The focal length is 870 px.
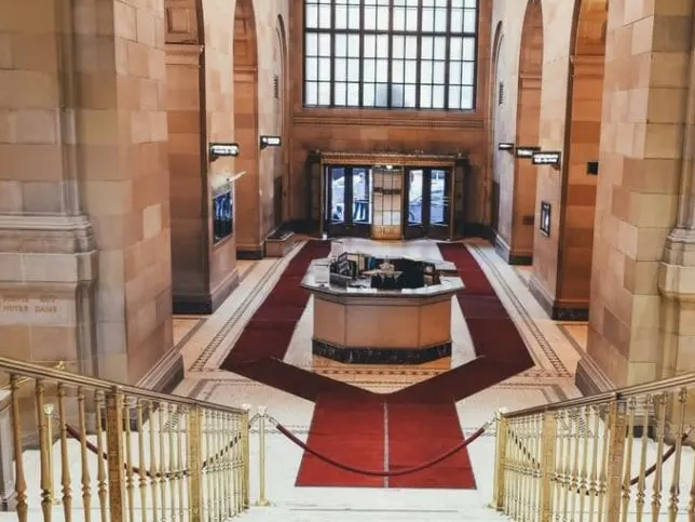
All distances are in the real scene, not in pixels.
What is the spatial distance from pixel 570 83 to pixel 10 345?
26.0 ft

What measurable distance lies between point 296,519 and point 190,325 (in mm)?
6588

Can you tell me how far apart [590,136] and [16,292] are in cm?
793

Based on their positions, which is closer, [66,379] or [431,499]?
[66,379]

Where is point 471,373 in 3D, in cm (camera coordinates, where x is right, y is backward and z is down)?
(144, -1007, 131)

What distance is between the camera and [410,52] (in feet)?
72.1

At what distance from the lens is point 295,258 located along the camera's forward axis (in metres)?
18.1

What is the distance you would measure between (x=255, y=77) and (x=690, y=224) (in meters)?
10.4

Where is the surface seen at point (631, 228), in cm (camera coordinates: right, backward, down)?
(251, -760, -29)

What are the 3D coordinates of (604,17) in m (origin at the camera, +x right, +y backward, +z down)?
(3.39, -11.40, -3.19)

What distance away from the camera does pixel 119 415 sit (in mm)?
3649

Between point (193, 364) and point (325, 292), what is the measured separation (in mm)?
1763

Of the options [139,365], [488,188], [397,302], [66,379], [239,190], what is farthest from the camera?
[488,188]

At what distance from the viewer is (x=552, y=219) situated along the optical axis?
43.2 ft

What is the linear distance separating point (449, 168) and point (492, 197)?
128cm

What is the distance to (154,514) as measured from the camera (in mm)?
4308

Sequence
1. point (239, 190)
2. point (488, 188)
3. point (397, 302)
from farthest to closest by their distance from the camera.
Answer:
point (488, 188) → point (239, 190) → point (397, 302)

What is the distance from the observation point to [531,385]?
9541 millimetres

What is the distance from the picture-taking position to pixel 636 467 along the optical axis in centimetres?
678

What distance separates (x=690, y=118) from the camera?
713 centimetres

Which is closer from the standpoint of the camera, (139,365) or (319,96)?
(139,365)

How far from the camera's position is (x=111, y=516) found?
11.8 ft

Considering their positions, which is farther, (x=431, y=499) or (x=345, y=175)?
(x=345, y=175)
